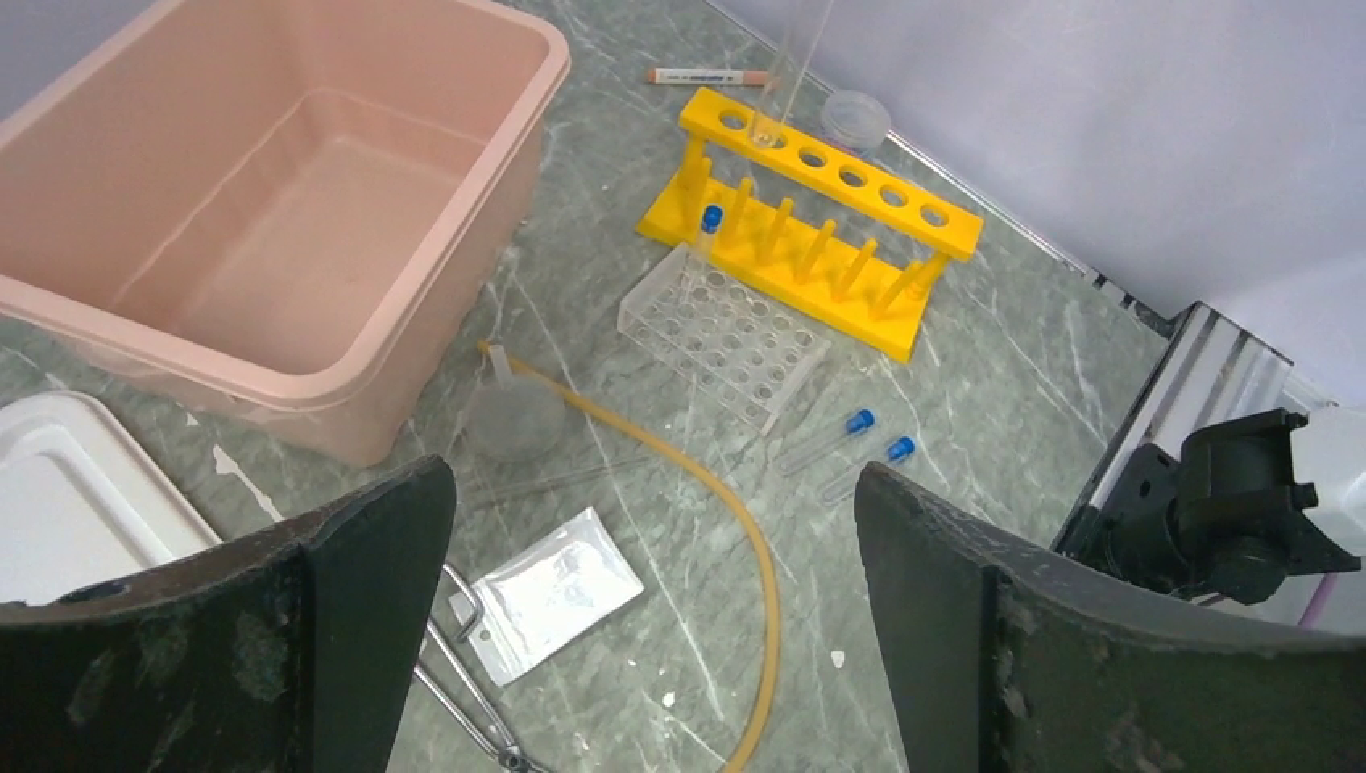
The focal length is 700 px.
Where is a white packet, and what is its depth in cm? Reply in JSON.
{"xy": [566, 583], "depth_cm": 40.2}
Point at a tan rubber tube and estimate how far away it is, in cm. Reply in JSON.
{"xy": [571, 395], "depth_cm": 46.9}
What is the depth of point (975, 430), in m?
0.520
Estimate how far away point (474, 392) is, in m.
0.462
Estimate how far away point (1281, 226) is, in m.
0.555
